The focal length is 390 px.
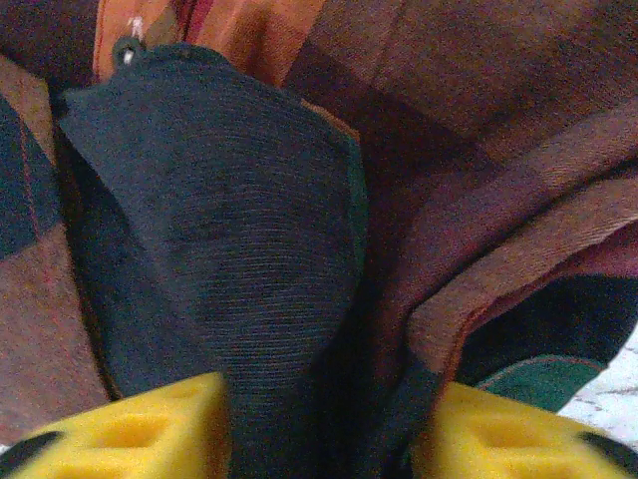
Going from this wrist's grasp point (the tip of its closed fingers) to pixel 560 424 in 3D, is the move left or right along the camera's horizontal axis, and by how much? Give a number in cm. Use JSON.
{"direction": "right", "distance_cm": 4.1}

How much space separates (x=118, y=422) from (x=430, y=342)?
59mm

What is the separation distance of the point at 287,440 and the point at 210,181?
5.7cm

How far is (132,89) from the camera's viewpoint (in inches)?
3.64

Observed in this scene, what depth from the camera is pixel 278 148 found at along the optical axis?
0.087m

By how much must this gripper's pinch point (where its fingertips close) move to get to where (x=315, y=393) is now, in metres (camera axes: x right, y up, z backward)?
(-0.001, 0.003, 0.007)

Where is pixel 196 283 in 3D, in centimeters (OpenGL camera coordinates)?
(-2.4, -0.8, -7.8)

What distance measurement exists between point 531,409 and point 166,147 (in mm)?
89

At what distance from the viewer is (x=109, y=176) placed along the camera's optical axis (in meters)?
0.089

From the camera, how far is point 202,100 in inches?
3.41

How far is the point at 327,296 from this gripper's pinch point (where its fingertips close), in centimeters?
2.6

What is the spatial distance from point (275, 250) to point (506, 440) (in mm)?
56

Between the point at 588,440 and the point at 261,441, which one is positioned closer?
the point at 588,440

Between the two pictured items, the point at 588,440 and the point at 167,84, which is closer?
the point at 588,440

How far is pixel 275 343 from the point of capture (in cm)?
7.9

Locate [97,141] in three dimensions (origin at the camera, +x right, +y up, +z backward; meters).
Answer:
(-0.053, 0.024, -0.093)

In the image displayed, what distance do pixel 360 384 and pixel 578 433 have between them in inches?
1.66

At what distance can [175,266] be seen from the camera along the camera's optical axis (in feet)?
0.260

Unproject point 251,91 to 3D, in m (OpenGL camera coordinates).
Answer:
(-0.015, 0.034, -0.089)

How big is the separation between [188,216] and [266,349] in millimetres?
31

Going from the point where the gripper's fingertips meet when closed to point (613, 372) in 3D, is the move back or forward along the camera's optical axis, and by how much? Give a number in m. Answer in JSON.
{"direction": "forward", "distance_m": 0.040}

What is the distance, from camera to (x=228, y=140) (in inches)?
3.30

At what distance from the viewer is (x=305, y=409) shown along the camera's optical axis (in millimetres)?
84

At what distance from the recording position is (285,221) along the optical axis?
83 mm
